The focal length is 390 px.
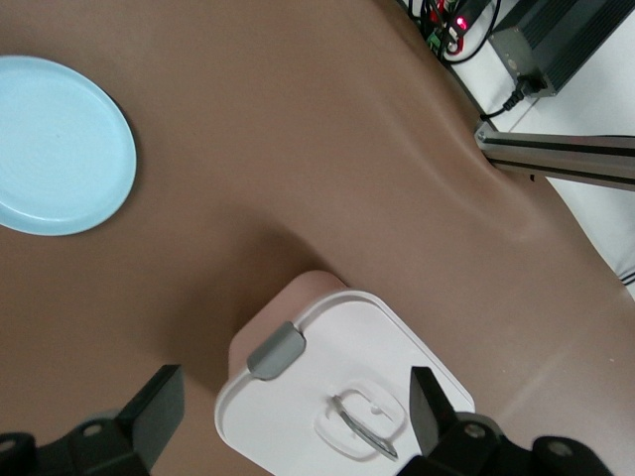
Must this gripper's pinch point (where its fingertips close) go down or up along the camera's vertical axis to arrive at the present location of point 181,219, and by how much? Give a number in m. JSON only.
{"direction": "up", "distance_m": 0.091}

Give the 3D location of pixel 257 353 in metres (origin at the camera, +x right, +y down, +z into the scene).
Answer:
(-0.067, 0.118, 0.406)

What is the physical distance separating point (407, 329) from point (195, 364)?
1.006 feet

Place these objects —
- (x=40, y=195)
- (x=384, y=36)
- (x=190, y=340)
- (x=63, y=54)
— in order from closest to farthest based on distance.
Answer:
(x=63, y=54), (x=40, y=195), (x=384, y=36), (x=190, y=340)

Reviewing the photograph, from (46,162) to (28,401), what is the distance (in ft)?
1.029

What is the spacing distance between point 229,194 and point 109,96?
0.171 meters

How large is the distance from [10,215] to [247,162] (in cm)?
27.0

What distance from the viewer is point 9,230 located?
435 millimetres

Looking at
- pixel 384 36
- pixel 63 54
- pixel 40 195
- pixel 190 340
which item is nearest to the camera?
pixel 63 54

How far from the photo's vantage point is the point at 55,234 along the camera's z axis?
0.435 metres

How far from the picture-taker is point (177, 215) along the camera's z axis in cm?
48.4

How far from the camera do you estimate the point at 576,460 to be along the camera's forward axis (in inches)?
3.61

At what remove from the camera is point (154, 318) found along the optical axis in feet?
1.685

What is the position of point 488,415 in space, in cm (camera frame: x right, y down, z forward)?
(33.7, 34.7, 76.5)

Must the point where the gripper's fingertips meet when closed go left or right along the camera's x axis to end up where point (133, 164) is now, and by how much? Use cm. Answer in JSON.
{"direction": "left", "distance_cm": 20.3}

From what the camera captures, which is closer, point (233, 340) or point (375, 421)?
point (375, 421)

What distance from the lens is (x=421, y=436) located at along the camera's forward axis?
0.438 feet

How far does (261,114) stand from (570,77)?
1.371 ft

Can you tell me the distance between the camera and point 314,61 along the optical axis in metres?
0.479

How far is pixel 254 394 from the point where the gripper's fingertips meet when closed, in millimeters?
273

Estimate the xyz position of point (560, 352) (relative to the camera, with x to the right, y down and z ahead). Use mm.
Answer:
(486, 224, 774)

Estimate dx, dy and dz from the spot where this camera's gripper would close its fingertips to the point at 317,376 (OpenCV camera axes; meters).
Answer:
(0.006, 0.087, 0.263)

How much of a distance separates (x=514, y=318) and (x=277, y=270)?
1.517ft

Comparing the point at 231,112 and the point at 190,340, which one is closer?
the point at 231,112

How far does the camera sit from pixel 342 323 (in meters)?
0.419

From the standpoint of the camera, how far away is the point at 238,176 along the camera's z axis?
49.2cm

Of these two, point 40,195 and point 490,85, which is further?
point 490,85
